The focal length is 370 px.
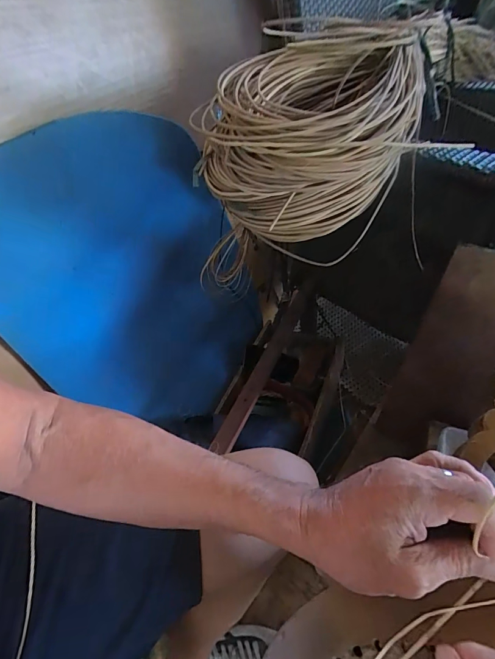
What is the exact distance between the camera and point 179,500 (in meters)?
0.282

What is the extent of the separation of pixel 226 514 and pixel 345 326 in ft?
2.582

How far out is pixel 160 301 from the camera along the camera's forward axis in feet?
2.898

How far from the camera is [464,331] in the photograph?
2.344 ft

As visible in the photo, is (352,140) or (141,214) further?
(141,214)

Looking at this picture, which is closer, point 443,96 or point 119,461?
point 119,461

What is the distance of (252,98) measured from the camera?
506 millimetres

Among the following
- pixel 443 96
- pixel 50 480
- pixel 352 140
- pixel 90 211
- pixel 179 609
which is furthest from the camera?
pixel 443 96

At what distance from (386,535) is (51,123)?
706 mm

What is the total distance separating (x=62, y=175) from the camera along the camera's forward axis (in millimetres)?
653

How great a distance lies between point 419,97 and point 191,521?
23.02 inches

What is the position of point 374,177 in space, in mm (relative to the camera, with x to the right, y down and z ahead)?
(181, -216, 530)

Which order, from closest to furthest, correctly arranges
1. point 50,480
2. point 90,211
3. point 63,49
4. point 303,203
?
point 50,480 → point 303,203 → point 63,49 → point 90,211

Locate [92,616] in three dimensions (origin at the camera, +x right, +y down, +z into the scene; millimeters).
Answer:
(-149, 276, 359)

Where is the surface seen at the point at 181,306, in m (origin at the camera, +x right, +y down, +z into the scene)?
(-0.162, -0.057, 0.911)

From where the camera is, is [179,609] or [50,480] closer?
[50,480]

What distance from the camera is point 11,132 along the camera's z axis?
573 millimetres

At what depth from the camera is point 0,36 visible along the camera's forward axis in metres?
0.542

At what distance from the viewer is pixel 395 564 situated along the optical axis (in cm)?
23.1

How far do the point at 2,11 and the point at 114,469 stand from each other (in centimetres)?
66.7

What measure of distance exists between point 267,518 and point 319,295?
0.761 m

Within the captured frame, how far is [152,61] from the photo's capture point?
0.716 m

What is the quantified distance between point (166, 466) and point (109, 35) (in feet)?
2.458
